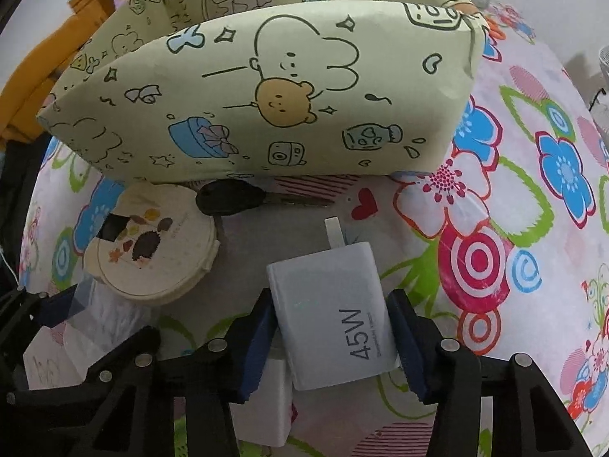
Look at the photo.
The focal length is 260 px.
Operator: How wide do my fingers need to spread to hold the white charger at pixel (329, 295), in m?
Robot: approximately 0.044 m
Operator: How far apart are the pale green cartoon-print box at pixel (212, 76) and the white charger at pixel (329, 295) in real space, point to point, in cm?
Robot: approximately 8.9 cm
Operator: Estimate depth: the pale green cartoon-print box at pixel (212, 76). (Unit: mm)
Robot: approximately 61 mm
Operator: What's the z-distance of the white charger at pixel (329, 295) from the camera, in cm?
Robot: approximately 10.0 cm
